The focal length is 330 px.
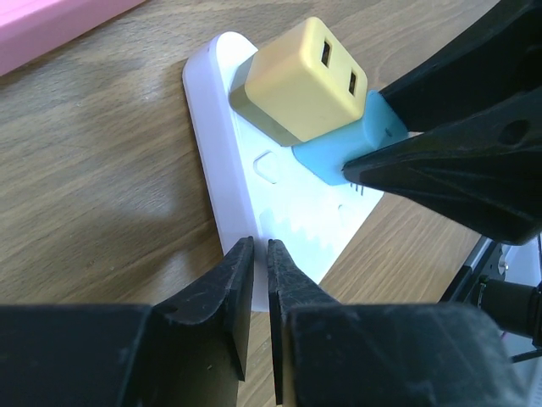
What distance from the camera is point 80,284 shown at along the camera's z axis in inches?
5.64

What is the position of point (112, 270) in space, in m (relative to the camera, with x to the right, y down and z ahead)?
(-0.074, 0.029, 0.151)

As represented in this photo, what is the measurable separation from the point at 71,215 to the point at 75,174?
0.02 metres

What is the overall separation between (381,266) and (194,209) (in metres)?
0.19

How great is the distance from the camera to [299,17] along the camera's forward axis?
0.716 feet

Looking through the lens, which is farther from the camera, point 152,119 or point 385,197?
point 385,197

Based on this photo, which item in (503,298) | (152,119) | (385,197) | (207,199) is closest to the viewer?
(152,119)

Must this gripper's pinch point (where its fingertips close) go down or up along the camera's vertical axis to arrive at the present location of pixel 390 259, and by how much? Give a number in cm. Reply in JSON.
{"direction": "down", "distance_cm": 3.1}

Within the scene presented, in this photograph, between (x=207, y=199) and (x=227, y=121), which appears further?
(x=207, y=199)

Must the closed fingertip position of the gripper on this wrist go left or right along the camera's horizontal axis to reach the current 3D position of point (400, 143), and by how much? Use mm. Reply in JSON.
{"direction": "right", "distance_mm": 57}

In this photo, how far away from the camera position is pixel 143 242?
0.16 metres

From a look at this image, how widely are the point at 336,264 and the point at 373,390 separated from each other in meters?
0.23

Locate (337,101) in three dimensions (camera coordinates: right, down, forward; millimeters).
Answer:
(25, -41, 127)

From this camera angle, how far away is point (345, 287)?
263 mm

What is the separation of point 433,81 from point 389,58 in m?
0.17

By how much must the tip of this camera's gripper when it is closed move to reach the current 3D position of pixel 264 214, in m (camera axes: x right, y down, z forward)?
(0.002, -0.014, 0.002)

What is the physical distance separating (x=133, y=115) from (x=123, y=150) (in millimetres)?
17

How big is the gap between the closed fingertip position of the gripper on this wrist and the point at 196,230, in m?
0.04

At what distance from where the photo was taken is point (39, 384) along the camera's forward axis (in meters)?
0.03

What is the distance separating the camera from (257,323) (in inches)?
8.14

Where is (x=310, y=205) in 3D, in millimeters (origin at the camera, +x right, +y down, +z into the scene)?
(19, -1, 172)

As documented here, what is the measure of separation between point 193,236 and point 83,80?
0.09 metres

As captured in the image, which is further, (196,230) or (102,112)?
(196,230)

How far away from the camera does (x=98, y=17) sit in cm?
12.6

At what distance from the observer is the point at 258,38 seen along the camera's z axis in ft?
0.65

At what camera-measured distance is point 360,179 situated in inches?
6.05

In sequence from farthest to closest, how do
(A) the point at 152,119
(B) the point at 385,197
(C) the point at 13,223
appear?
(B) the point at 385,197 → (A) the point at 152,119 → (C) the point at 13,223
